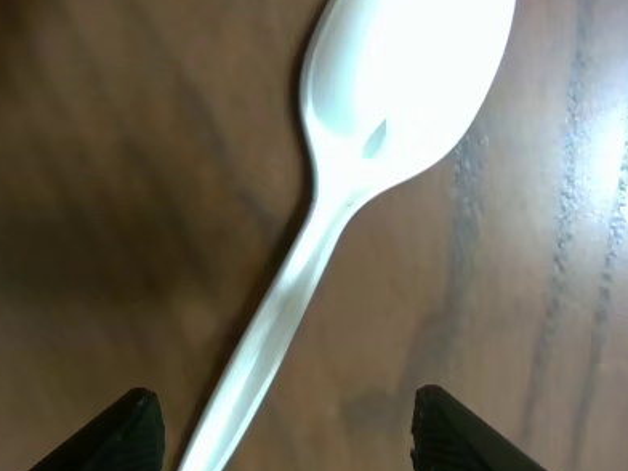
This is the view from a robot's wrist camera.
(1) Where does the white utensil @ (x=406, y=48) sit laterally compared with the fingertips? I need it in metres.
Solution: right by 0.026 m
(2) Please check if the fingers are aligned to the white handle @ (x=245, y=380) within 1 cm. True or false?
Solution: false
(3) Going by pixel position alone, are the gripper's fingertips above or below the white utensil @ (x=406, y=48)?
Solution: below
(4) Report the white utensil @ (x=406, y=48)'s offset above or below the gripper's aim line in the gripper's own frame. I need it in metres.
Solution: up by 0.063 m
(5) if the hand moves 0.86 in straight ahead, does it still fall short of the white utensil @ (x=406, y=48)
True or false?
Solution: true
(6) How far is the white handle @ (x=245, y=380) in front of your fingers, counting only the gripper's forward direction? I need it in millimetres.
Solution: around 40 mm
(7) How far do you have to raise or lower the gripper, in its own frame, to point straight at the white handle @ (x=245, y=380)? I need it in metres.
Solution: down by 0.022 m
